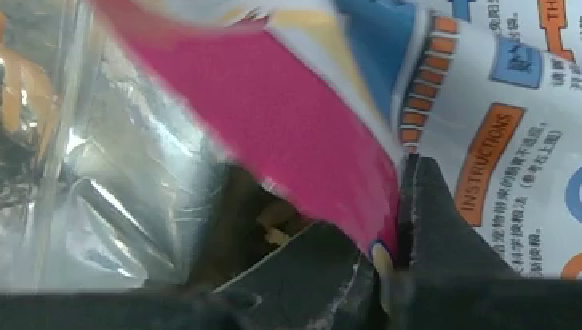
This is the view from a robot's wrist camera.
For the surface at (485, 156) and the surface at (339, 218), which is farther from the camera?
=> The surface at (485, 156)
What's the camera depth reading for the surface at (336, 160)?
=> 0.107 m
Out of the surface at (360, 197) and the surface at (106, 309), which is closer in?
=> The surface at (106, 309)
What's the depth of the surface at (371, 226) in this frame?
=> 0.103 m
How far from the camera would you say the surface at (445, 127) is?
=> 0.156 m
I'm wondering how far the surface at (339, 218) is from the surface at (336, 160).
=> 0.010 m
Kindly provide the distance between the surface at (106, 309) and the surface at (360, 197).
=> 0.071 m
